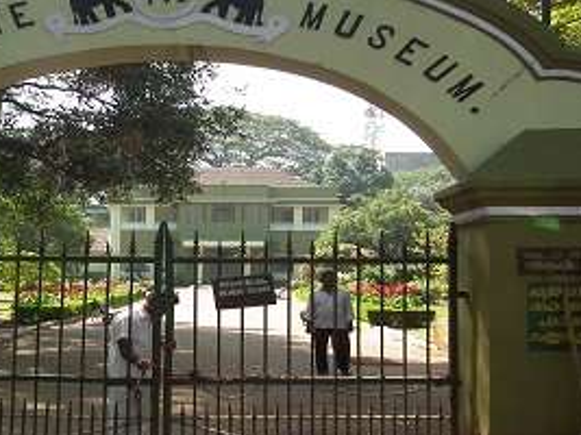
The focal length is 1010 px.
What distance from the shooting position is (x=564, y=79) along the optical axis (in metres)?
7.84

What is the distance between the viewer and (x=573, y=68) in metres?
7.82

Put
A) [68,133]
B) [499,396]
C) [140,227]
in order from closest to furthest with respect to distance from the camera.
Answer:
[499,396] → [68,133] → [140,227]

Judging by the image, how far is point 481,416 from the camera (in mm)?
7494

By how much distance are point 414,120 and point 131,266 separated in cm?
244

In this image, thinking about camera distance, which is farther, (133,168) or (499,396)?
(133,168)

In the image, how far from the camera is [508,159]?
7.52 metres

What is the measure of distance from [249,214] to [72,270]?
28515 mm

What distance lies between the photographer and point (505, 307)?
290 inches

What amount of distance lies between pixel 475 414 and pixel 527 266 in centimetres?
120

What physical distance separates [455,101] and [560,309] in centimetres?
173

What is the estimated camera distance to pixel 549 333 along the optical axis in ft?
24.1

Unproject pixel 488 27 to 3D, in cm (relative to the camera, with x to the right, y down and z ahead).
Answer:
(147, -143, 782)

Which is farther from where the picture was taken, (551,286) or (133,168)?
(133,168)

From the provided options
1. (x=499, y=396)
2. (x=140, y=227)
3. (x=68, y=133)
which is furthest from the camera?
(x=140, y=227)

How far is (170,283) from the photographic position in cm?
790

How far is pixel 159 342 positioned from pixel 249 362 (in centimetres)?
1197

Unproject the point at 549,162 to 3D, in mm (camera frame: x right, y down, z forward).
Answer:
(1827, -395, 7470)

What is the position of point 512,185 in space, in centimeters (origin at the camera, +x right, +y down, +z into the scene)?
(153, -22, 729)

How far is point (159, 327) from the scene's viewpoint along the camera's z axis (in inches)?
304

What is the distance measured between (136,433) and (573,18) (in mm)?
11621

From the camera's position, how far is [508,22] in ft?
25.6
